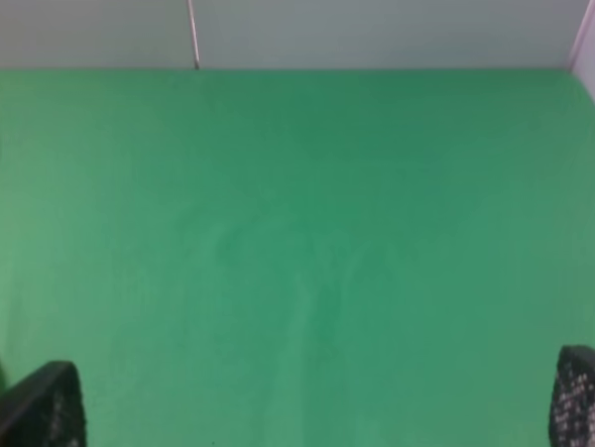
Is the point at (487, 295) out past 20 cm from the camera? yes
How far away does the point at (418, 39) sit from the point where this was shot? around 64.8 cm
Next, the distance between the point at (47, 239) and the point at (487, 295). around 33.9 cm
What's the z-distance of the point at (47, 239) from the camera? around 48.3 cm
